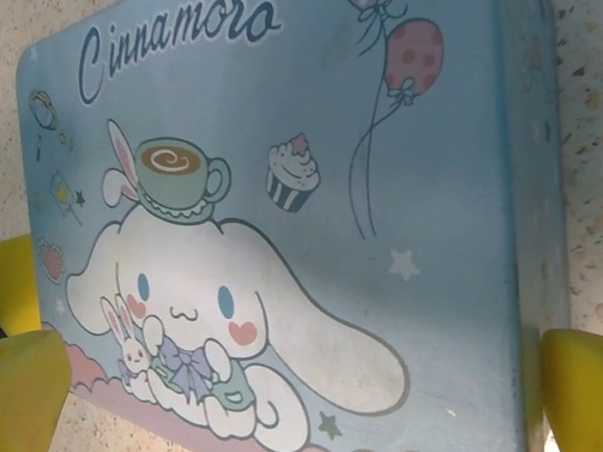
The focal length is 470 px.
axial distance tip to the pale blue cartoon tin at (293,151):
2 centimetres
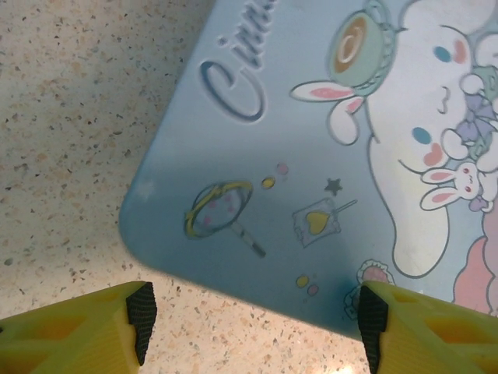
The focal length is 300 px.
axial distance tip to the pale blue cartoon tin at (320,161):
2 centimetres
